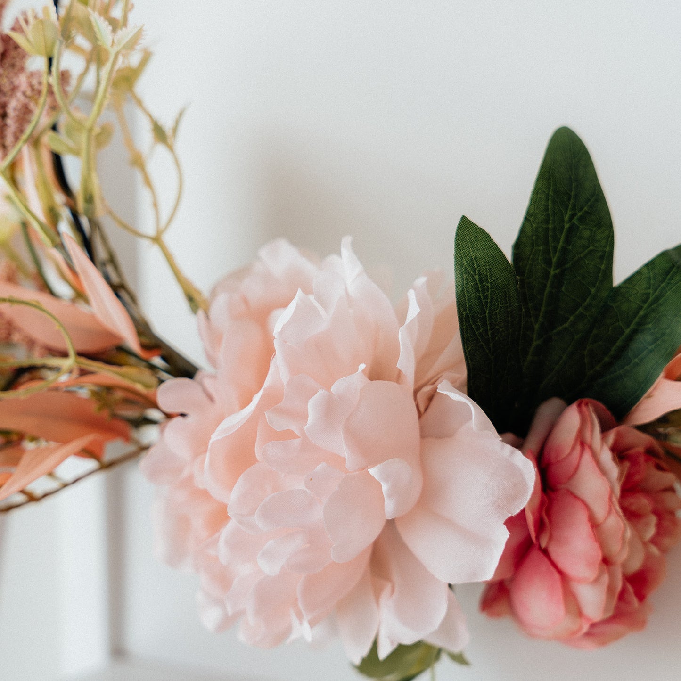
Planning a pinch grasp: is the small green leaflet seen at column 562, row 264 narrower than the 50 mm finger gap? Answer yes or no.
Yes
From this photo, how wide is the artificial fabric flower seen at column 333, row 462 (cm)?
~10 cm
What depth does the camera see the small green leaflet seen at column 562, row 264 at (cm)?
~25 cm
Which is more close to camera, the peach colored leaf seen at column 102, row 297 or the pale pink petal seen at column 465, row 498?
The pale pink petal
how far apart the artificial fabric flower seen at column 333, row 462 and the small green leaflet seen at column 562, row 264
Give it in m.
~0.07 m
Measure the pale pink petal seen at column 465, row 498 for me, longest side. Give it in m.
~0.04 m
